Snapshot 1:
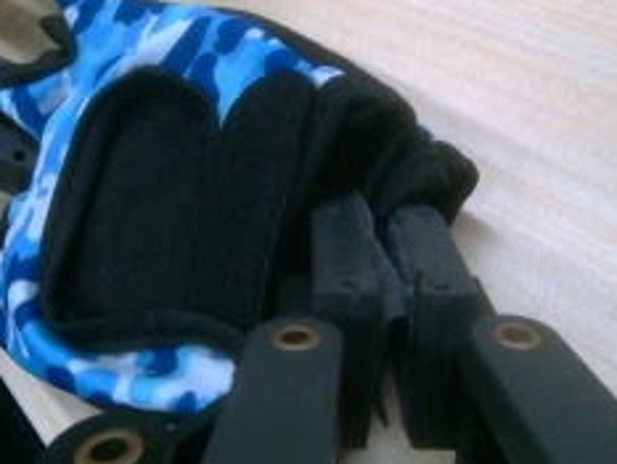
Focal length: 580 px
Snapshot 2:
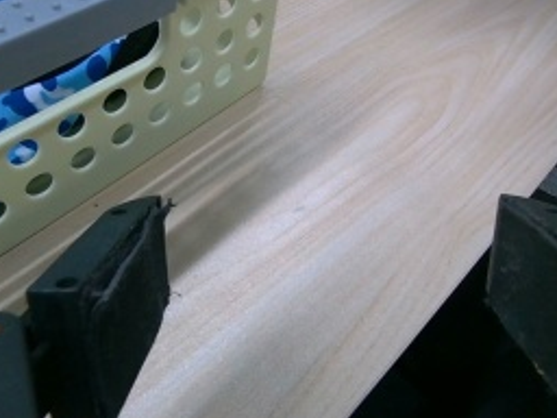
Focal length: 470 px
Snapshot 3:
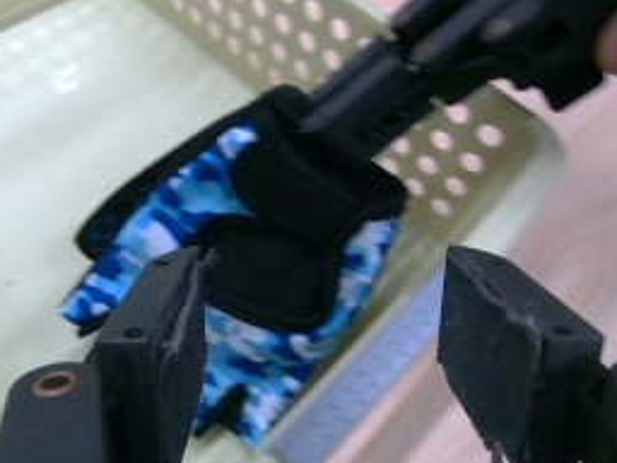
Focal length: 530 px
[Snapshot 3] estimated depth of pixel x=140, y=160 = 25.5 cm.
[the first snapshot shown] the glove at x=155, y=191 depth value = 9.8 cm.
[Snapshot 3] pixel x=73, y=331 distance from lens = 20.8 cm.
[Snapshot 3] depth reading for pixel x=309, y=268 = 18.1 cm.
